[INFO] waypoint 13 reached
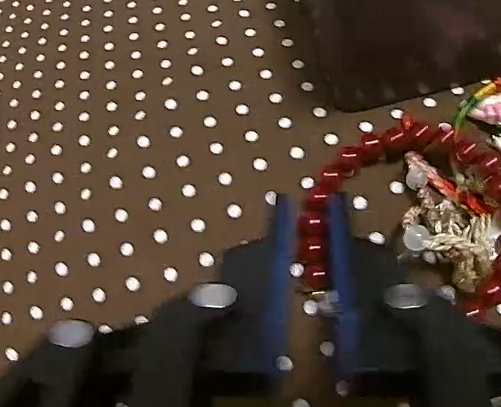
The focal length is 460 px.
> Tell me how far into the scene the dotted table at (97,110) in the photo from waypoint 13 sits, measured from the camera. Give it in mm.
166 millimeters.
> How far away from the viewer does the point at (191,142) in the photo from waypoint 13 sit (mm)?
151 millimeters.
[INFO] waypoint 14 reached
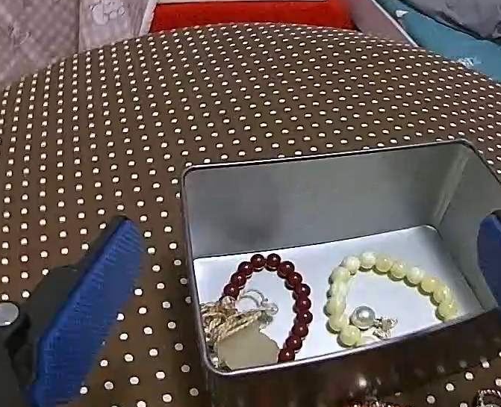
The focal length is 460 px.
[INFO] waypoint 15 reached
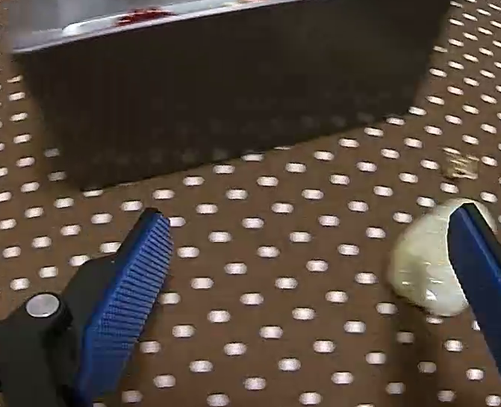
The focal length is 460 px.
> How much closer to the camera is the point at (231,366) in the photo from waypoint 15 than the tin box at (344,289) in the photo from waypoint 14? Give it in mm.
91 millimeters.
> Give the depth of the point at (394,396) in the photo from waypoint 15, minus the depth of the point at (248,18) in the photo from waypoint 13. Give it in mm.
-49 millimeters.
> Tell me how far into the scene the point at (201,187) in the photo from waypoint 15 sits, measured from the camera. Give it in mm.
160 millimeters.
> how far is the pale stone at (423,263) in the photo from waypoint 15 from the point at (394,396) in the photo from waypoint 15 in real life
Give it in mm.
43 millimeters.
